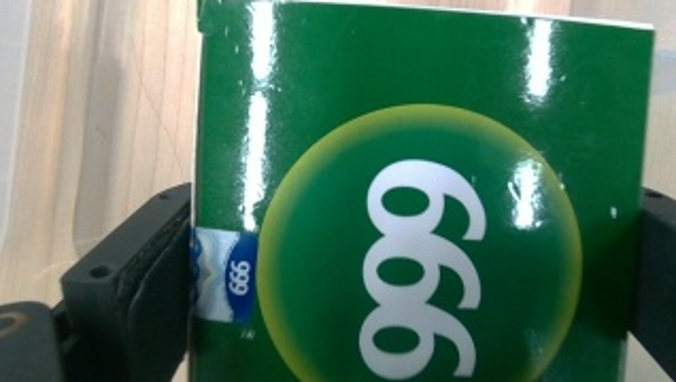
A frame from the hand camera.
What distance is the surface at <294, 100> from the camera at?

About 73 millimetres

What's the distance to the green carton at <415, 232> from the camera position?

About 73 millimetres

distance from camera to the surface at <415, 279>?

About 74 millimetres

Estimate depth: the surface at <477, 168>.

About 72 millimetres

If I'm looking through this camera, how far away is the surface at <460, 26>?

About 71 millimetres

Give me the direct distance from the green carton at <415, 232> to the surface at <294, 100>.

About 28 millimetres

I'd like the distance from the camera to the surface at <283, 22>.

About 72 millimetres

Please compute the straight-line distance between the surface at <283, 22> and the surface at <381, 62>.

About 17 millimetres

